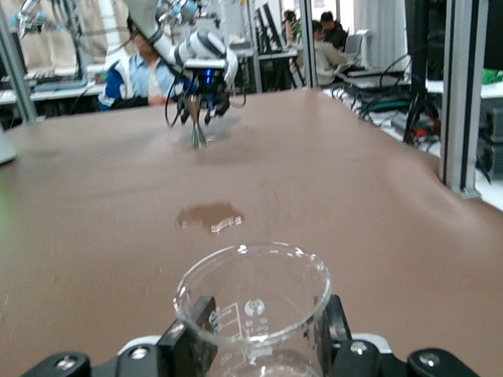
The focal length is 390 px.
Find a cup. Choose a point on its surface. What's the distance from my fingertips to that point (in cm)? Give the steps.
Where the fingertips would meet: at (266, 312), depth ≈ 16.4 cm
Cup: at (260, 354), depth ≈ 12.0 cm
Ahead = object depth - fingertip depth = 12.0 - 16.4 = -4.4 cm
Right of the fingertips ≈ 0.1 cm
Down from the fingertips ≈ -0.3 cm
Straight-line distance = √(ahead² + right² + down²) = √((-4.4)² + 0.1² + (-0.3)²) = 4.4 cm
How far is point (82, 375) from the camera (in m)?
0.102
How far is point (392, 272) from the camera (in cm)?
43.1
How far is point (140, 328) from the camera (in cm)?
38.2
